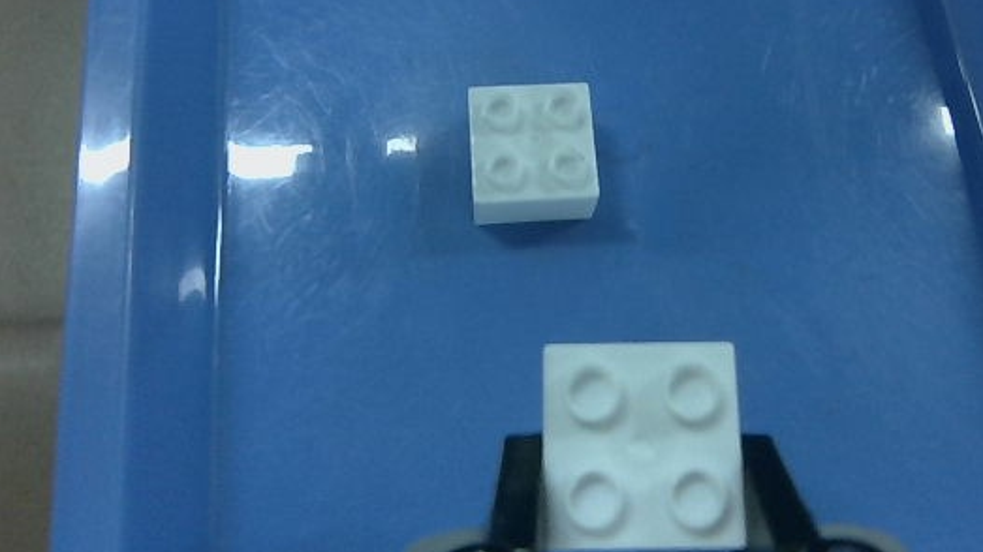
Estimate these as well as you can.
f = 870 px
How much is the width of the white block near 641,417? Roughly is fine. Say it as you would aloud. Three centimetres.
